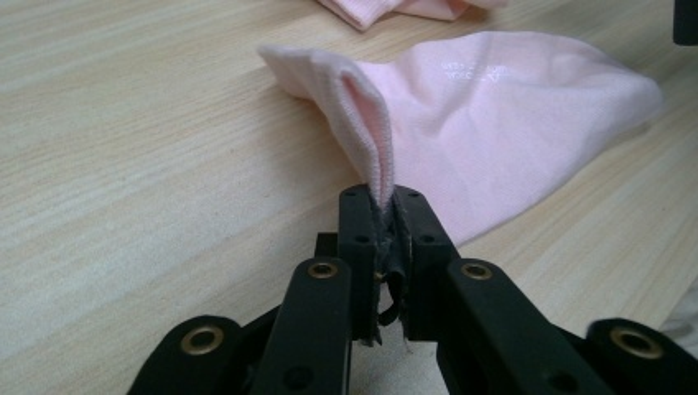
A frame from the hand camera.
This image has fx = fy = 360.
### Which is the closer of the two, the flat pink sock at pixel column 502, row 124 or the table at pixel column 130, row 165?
table

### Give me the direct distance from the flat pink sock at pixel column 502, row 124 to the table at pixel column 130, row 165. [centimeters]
13

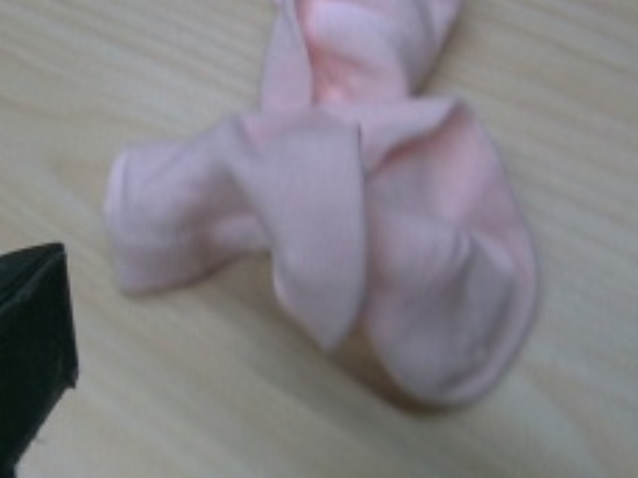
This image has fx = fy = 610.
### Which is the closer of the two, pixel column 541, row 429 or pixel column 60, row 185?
pixel column 541, row 429

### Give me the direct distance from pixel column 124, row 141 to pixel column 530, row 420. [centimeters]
15

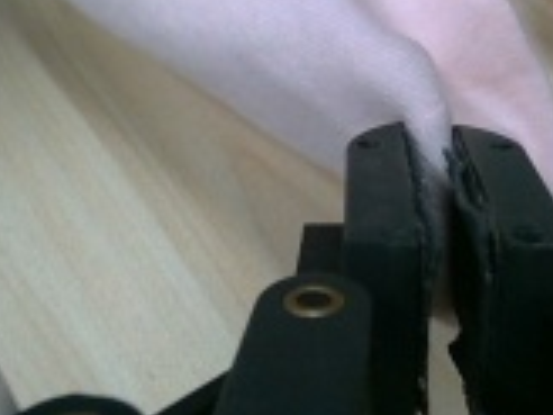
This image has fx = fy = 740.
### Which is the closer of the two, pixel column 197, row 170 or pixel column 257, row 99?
pixel column 257, row 99

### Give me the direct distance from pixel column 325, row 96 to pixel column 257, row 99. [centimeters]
2

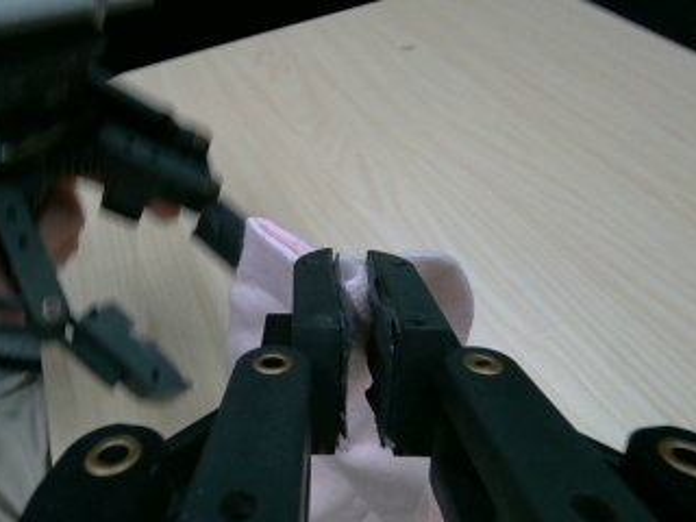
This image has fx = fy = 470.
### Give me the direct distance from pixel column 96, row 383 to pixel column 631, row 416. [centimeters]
29

